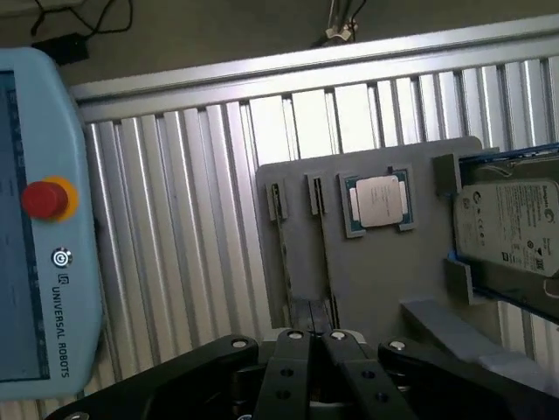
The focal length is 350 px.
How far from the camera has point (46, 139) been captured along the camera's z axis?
0.278 m

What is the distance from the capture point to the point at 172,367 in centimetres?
9.0

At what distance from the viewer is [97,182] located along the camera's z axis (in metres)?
0.321

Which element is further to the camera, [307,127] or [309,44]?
[309,44]

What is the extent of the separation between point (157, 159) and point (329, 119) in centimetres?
16.5

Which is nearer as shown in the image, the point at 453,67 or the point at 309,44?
the point at 453,67

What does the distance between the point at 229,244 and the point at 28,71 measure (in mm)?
219

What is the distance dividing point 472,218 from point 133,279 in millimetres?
306

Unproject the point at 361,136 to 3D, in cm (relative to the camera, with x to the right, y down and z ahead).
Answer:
(7.6, -7.2, 31.8)

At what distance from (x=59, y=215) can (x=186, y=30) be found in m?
1.043

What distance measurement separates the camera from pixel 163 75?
0.313 m

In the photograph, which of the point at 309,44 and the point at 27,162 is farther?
the point at 309,44

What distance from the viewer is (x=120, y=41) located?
1.127m

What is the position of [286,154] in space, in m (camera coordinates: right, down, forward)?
(0.007, -0.055, 0.319)

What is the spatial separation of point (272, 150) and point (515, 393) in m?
0.268

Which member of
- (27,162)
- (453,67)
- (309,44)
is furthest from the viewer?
(309,44)

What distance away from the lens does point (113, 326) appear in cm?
32.9

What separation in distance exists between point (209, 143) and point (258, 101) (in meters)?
0.061

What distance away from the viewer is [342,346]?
0.105 m

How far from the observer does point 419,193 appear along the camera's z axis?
31.3 centimetres

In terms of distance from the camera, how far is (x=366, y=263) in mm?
316

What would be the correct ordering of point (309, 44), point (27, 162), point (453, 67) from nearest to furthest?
point (27, 162) < point (453, 67) < point (309, 44)

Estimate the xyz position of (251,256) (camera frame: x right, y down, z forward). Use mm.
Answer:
(-26, 40, 323)
